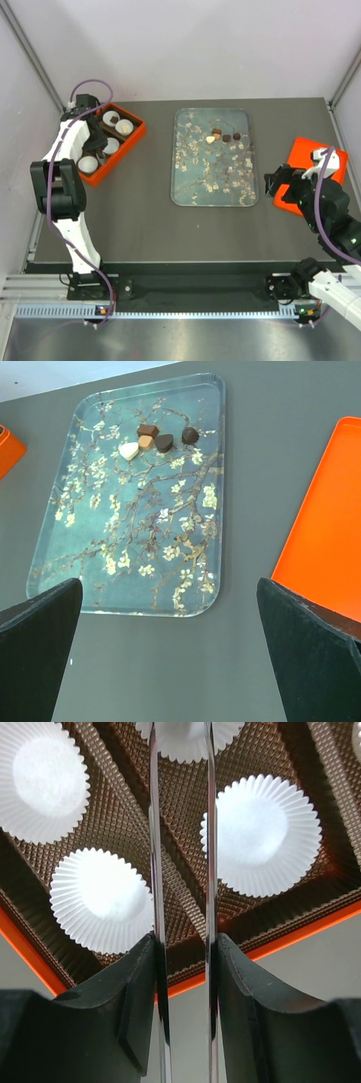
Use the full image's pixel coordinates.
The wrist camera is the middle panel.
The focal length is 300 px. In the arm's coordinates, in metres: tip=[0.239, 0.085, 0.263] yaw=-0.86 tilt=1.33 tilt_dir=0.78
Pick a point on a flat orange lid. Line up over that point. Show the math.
Flat orange lid: pixel (356, 526)
Where the gripper would land: (226, 645)
Gap right in the image ≈ 0.180 m
Gap up in the image ≈ 0.139 m
Image right, in the arm's axes = (cos(yaw), sin(yaw)) = (cos(-0.86), sin(-0.86)) = (0.652, -0.758)
Image up, in the arm's axes = (-sin(yaw), cos(yaw)) = (0.758, 0.652)
Move = gap right · image right + gap up · image up = 0.180 · (0.652, -0.758) + 0.139 · (0.758, 0.652) = (0.223, -0.046) m
New position = tip + move = (0.239, 0.085) + (0.223, -0.046) = (0.462, 0.039) m
Distance to move = √(0.223² + (-0.046)²) = 0.228 m
Lined up already (within 0.02 m)? 0.228 ≥ 0.02, so no
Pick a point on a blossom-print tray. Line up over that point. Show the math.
Blossom-print tray: pixel (138, 534)
Where the gripper would land: (226, 645)
Gap right in the image ≈ -0.122 m
Gap up in the image ≈ 0.168 m
Image right, in the arm's axes = (cos(yaw), sin(yaw)) = (cos(-0.86), sin(-0.86)) = (0.652, -0.758)
Image up, in the arm's axes = (-sin(yaw), cos(yaw)) = (0.758, 0.652)
Move = gap right · image right + gap up · image up = -0.122 · (0.652, -0.758) + 0.168 · (0.758, 0.652) = (0.048, 0.202) m
New position = tip + move = (0.239, 0.085) + (0.048, 0.202) = (0.287, 0.287) m
Distance to move = √(0.048² + 0.202²) = 0.208 m
Lined up already (within 0.02 m)? 0.208 ≥ 0.02, so no
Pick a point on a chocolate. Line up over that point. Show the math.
Chocolate: pixel (157, 438)
Where the gripper would land: (226, 645)
Gap right in the image ≈ -0.088 m
Gap up in the image ≈ 0.337 m
Image right, in the arm's axes = (cos(yaw), sin(yaw)) = (cos(-0.86), sin(-0.86)) = (0.652, -0.758)
Image up, in the arm's axes = (-sin(yaw), cos(yaw)) = (0.758, 0.652)
Move = gap right · image right + gap up · image up = -0.088 · (0.652, -0.758) + 0.337 · (0.758, 0.652) = (0.198, 0.286) m
New position = tip + move = (0.239, 0.085) + (0.198, 0.286) = (0.437, 0.371) m
Distance to move = √(0.198² + 0.286²) = 0.348 m
Lined up already (within 0.02 m)? 0.348 ≥ 0.02, so no
